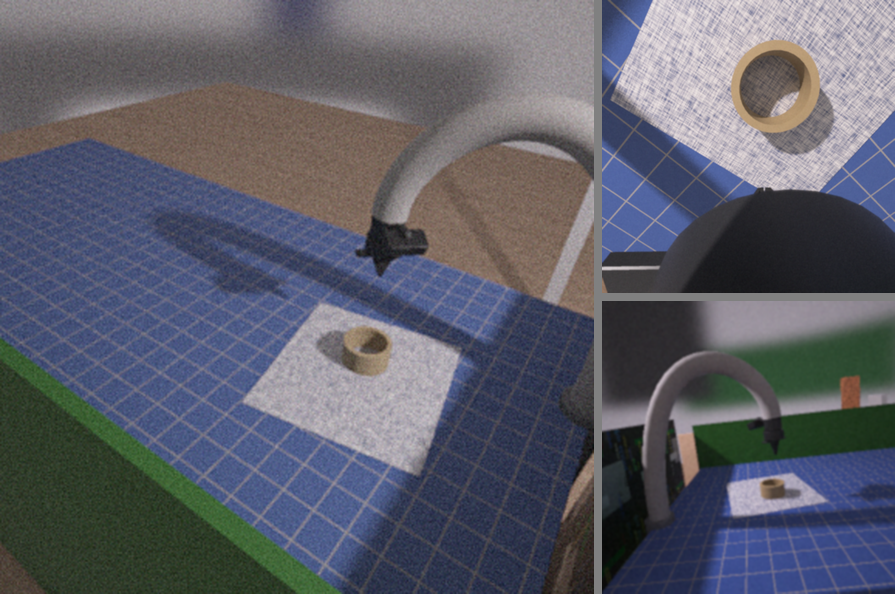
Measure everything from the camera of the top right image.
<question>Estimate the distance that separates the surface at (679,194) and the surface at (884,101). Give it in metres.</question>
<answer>0.322</answer>
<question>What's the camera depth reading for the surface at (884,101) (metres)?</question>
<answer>0.254</answer>
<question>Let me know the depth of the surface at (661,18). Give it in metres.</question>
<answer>0.222</answer>
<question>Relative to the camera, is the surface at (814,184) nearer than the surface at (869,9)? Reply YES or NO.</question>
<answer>NO.</answer>
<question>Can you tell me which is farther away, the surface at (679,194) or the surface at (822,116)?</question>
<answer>surface at (679,194)</answer>
